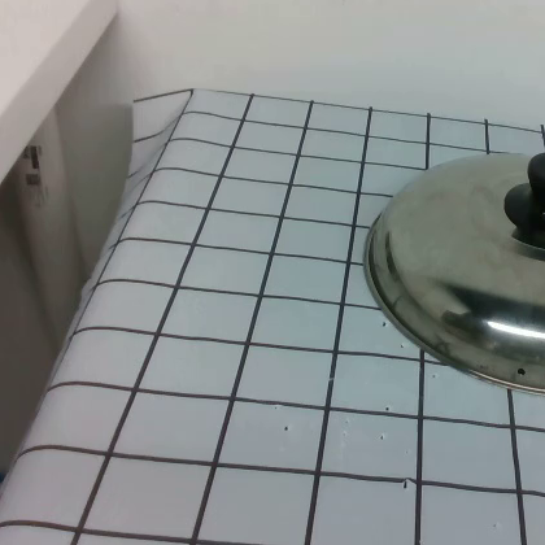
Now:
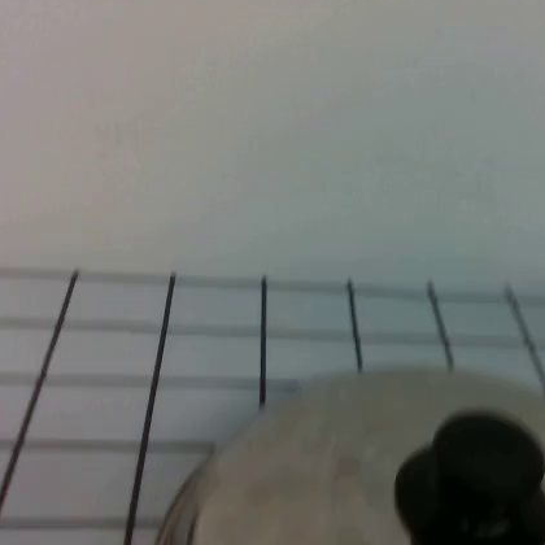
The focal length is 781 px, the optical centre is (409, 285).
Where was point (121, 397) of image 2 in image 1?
[337, 156]
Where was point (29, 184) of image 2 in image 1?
[279, 23]
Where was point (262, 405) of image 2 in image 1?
[424, 168]
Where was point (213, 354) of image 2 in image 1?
[392, 140]
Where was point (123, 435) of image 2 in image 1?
[341, 174]
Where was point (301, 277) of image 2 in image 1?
[452, 100]
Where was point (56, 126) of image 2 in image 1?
out of view
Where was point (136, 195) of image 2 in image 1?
[346, 32]
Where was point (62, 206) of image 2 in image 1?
[298, 39]
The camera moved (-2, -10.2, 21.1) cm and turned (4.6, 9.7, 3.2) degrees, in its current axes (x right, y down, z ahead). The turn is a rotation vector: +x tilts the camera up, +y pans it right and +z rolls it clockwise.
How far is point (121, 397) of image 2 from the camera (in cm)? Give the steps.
In image 1: (337, 156)
Lens distortion: small
Corrected for the turn = (337, 156) rotated by (-4.6, -9.7, -3.2) degrees = (196, 225)
Disparity in y = 225 - 397 = -172 px
Pixels from centre = 225 - 285 = -60 px
Depth = (focal length * move down - pixels from centre * move ahead) / disparity = (781 * (-10.2) - (-60) * 21.1) / (-172) = (-7966.2 - (-1266)) / (-172) = -6700.2 / (-172) = 39.0 cm
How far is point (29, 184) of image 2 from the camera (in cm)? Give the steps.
In image 1: (279, 23)
Lens distortion: small
Corrected for the turn = (279, 23) rotated by (-4.6, -9.7, -3.2) degrees = (129, 93)
Disparity in x = 129 - 29 = 100 px
Pixels from centre = 129 - 409 = -280 px
Depth = (focal length * move right - pixels from centre * move ahead) / disparity = (781 * (-2) - (-280) * 21.1) / 100 = (-1562 - (-5908)) / 100 = 4346 / 100 = 43.5 cm
